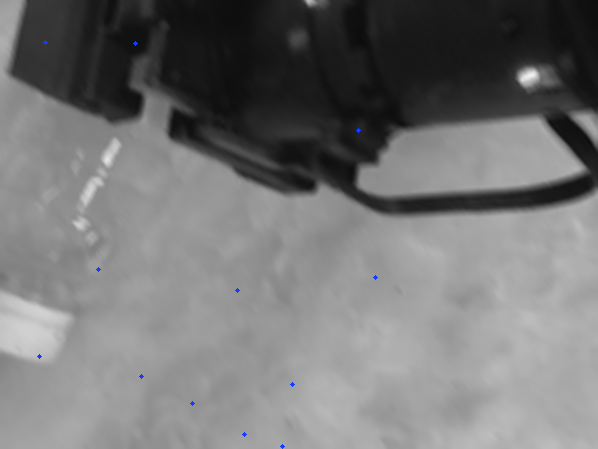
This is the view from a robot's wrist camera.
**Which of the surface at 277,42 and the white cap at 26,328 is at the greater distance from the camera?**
the white cap at 26,328

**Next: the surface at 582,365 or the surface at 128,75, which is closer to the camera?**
the surface at 128,75

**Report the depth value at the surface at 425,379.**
16.1 inches

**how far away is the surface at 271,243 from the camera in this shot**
18.7 inches

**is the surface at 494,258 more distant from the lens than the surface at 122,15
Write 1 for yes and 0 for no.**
1

